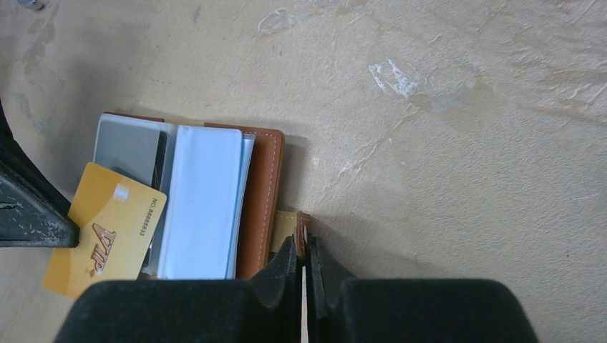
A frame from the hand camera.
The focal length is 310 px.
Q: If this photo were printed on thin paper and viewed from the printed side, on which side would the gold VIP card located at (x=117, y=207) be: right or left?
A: Left
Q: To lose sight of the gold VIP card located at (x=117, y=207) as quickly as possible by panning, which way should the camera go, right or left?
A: Right
